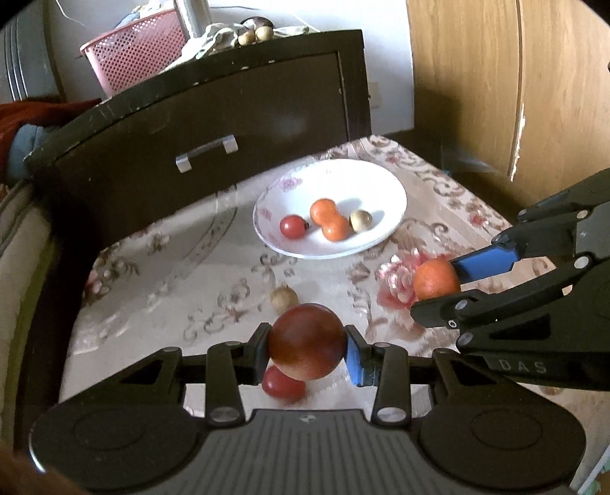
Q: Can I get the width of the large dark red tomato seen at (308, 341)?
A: 0.039 m
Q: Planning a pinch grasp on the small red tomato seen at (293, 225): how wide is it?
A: 0.031 m
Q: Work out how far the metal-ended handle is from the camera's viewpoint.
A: 0.363 m
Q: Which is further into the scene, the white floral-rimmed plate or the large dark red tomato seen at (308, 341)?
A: The white floral-rimmed plate
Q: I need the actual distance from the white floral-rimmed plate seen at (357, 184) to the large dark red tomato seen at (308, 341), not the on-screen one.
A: 0.291 m
